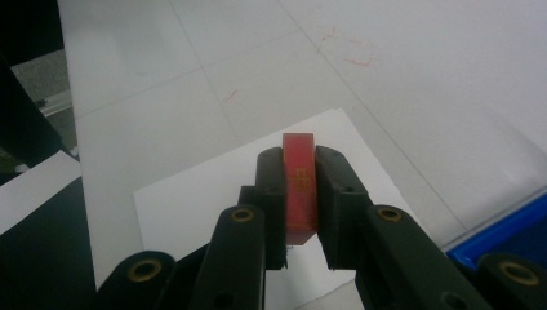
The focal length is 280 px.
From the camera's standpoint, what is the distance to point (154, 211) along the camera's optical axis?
175 mm

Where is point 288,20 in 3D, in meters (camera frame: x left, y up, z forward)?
(-0.014, 0.121, 0.251)

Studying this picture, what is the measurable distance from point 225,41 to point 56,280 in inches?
8.22

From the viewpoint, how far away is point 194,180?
182mm

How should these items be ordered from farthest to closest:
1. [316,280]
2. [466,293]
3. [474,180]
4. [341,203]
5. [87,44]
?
[87,44] → [474,180] → [316,280] → [341,203] → [466,293]

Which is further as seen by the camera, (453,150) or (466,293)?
(453,150)

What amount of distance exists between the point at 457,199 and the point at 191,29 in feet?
0.813

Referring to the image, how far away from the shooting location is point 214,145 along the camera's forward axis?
195mm

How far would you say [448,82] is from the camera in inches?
8.05

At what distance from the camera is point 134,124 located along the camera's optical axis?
208 millimetres

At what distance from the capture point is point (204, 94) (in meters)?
0.217

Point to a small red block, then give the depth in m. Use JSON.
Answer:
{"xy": [299, 185], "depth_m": 0.093}

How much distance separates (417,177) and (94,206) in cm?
20.4

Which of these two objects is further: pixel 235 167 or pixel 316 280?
pixel 235 167

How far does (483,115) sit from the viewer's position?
0.189 meters

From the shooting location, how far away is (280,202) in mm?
77

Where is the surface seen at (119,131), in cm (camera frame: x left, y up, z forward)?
(11.4, 1.7, 20.7)

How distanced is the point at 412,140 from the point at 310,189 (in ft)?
0.401
